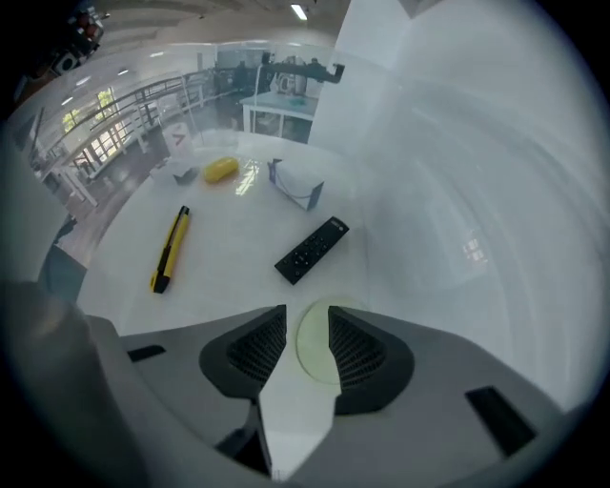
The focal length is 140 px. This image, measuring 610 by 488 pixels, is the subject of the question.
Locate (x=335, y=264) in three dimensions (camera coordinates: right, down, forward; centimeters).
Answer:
(5.7, 4.5, 27.0)

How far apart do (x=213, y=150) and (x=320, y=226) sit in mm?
410

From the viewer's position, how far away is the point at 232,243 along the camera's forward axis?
0.807 ft

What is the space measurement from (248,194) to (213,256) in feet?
0.510

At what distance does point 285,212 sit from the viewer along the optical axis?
30.0 centimetres

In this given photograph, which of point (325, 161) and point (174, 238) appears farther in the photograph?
point (325, 161)

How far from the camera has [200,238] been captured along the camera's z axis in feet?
0.774

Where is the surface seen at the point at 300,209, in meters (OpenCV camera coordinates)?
(-0.012, -0.070, 0.311)

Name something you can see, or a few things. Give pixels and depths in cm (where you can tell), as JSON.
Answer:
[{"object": "yellow utility knife", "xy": [169, 250]}, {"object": "black remote", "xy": [312, 250], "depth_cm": 26.0}, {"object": "cup", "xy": [312, 346], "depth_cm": 19.8}]

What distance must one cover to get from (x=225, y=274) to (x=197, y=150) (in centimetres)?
42.3

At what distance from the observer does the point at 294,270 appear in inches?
9.40

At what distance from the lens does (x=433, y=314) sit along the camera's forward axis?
13.6cm

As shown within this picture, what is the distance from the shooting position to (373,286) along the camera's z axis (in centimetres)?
26.6

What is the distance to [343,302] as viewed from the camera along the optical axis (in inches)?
9.39

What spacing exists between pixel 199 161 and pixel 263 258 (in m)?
0.355

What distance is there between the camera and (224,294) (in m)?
0.204

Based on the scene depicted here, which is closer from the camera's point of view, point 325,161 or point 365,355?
point 365,355

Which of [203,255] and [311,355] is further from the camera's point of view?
[203,255]
